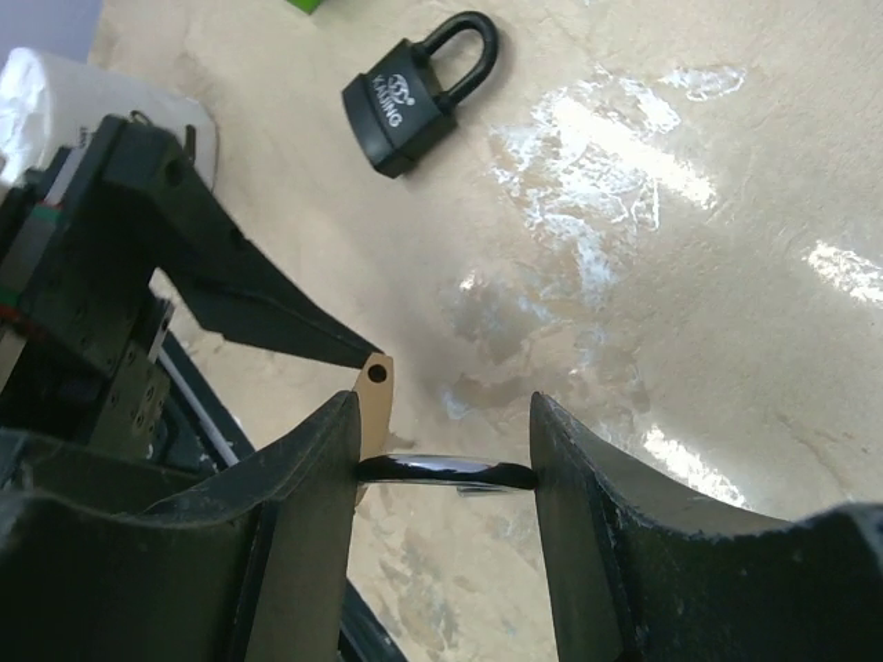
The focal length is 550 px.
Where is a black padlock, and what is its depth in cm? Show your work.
Location: (400, 111)
Endpoints: (391, 50), (456, 120)
Apparent size = √((456 − 391)² + (120 − 50)²) = 96 px
Real size ≈ 5.0 cm
Distance from the camera = focal length × real size / apparent size = 550 × 5.0 / 96 = 28.6 cm
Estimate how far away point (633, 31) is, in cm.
23.3
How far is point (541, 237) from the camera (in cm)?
26.0
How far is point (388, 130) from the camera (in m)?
0.282
